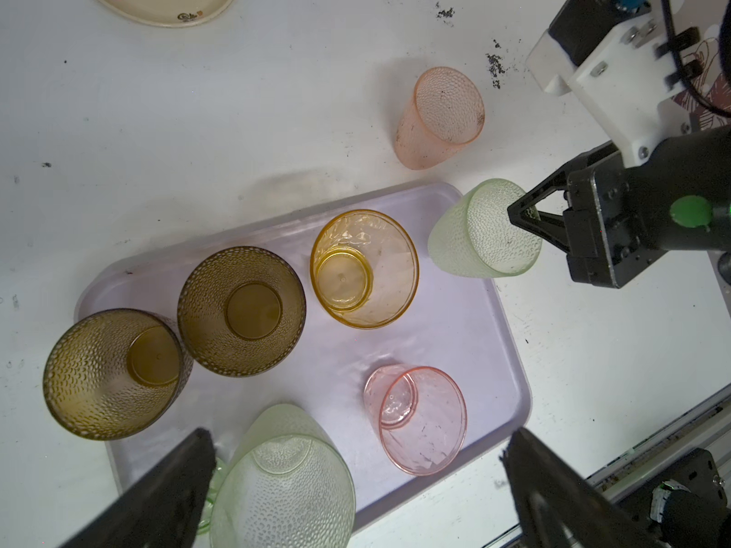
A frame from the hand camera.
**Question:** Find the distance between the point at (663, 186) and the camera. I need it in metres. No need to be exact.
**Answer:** Relative to the camera, the point at (663, 186) sits at a depth of 0.16 m.

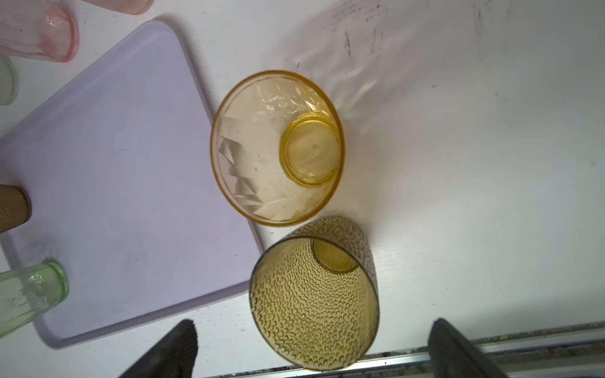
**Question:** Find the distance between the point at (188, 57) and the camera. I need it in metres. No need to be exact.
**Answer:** Relative to the camera, the point at (188, 57) sits at a depth of 0.25 m.

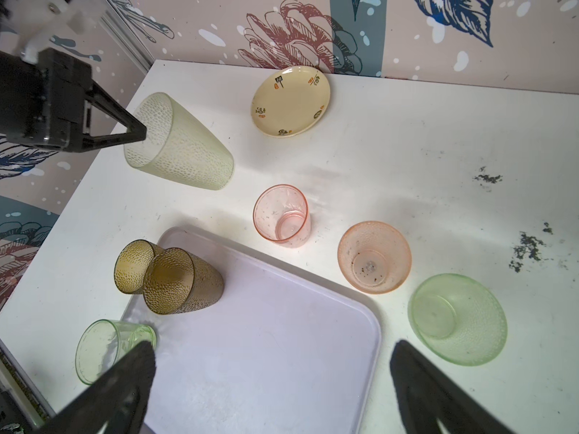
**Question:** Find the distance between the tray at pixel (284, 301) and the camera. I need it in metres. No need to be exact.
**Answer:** Relative to the camera, the tray at pixel (284, 301) sits at a depth of 0.35 m.

